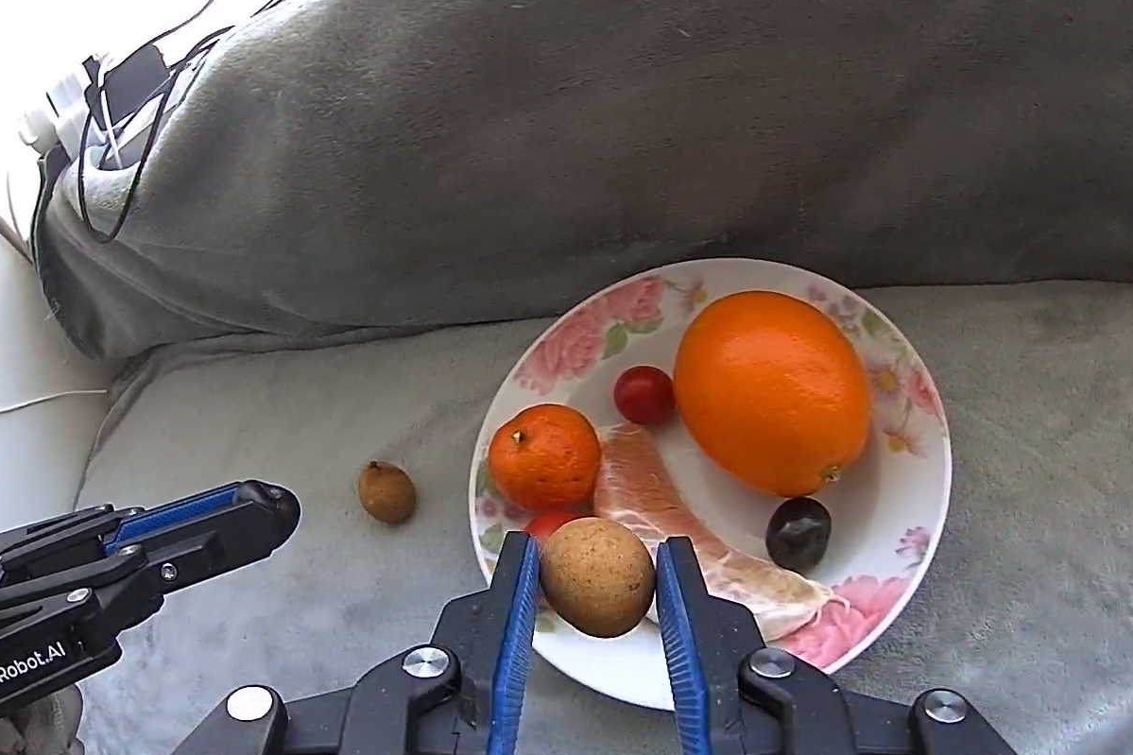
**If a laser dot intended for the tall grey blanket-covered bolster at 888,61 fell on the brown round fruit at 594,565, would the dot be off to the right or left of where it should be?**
left

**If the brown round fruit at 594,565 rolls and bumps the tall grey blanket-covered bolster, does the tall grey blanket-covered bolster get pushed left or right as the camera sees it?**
right

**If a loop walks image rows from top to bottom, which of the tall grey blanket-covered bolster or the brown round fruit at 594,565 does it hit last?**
the brown round fruit

